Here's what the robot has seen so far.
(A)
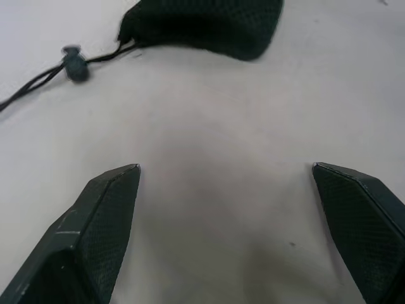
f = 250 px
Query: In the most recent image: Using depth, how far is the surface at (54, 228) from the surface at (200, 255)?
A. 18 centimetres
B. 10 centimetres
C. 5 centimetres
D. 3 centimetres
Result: C
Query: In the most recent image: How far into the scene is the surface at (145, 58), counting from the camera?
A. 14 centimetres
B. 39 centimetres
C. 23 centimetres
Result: A
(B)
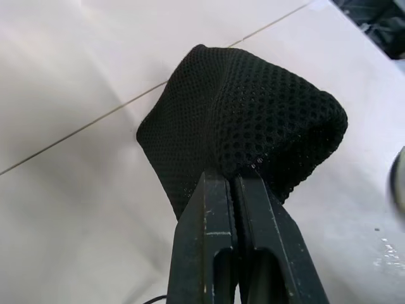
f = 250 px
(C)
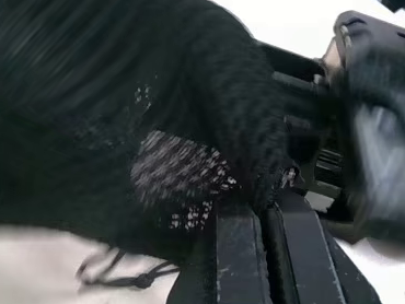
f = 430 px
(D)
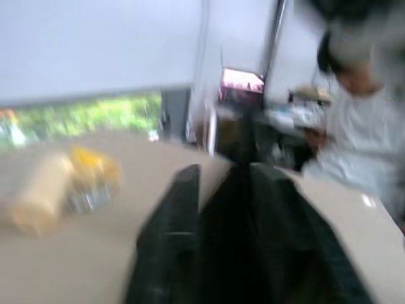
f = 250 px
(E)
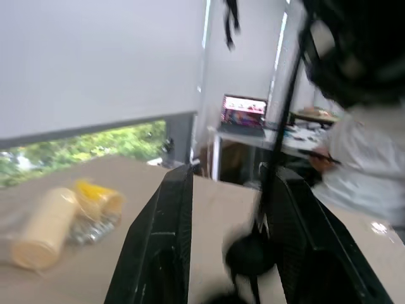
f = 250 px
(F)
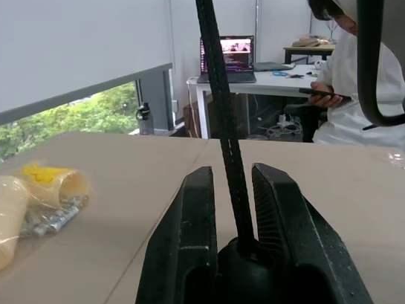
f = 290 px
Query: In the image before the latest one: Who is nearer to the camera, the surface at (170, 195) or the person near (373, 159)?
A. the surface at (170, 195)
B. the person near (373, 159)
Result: A
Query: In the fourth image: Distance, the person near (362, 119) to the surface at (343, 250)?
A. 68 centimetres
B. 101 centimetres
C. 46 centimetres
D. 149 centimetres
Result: B
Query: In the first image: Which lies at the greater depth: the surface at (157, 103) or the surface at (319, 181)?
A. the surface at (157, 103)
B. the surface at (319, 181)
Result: A
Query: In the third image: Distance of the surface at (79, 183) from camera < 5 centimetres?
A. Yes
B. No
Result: B
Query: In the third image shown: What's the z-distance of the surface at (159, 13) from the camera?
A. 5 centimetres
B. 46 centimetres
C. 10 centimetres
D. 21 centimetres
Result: C
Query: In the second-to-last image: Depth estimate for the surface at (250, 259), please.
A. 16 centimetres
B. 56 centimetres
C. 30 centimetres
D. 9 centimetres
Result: D
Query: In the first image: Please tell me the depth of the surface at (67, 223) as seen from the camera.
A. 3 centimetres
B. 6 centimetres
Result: B
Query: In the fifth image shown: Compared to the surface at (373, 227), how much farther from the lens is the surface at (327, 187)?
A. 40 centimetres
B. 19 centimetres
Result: A
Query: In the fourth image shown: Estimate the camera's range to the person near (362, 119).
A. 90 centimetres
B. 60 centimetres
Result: A
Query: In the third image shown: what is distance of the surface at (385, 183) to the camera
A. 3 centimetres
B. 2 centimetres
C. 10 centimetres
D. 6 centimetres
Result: C
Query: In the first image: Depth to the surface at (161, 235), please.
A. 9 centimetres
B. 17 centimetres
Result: A
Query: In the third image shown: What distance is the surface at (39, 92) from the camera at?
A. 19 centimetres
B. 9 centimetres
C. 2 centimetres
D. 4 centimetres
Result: B
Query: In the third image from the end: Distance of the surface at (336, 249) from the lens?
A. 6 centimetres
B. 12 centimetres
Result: A
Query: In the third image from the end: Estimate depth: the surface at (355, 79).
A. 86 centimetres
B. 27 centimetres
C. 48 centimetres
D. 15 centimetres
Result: A
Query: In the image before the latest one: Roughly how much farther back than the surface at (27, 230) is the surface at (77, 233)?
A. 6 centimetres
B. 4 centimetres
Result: A
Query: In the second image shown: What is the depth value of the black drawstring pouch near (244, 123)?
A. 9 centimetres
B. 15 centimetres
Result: A
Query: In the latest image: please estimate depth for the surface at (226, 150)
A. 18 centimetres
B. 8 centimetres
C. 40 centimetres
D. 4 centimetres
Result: B
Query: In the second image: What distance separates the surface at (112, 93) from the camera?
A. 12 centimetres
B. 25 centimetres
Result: B
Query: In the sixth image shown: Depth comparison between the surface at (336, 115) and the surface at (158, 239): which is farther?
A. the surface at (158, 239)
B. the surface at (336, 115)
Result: B
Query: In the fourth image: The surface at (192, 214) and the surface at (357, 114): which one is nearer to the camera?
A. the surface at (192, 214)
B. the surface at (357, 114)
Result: A
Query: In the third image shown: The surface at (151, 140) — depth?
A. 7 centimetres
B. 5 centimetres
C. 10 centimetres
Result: C
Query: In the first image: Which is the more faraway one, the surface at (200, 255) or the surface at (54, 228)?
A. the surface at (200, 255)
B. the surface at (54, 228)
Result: A
